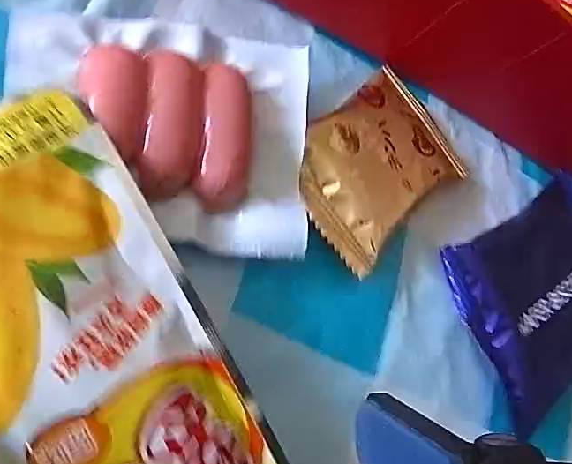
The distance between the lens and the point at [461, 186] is 0.252 m.
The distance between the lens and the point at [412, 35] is 0.230 m.
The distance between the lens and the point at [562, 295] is 0.249 m.
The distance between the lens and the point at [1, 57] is 0.169 m.
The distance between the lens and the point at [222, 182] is 0.181 m.
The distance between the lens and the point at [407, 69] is 0.247 m.
